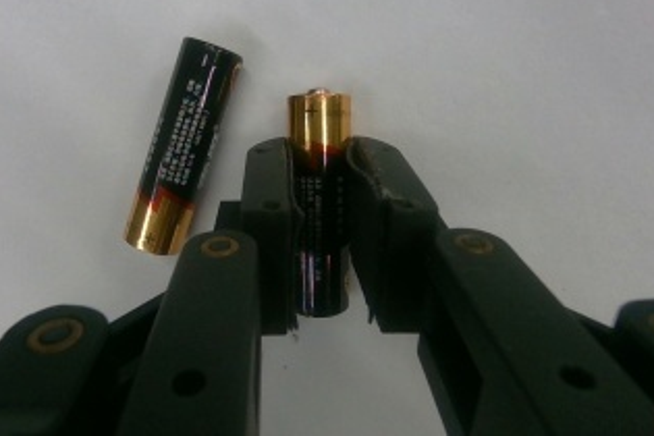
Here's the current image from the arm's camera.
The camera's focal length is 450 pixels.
To push the battery seen at x=208, y=65 closer to the gold-coloured cap seen at x=318, y=109, which way in the camera image should the gripper shove it, right or left?

right

If the gold-coloured cap seen at x=318, y=109 were packed so it is in the same image column as the battery seen at x=208, y=65, would that mean pushing it right?

no

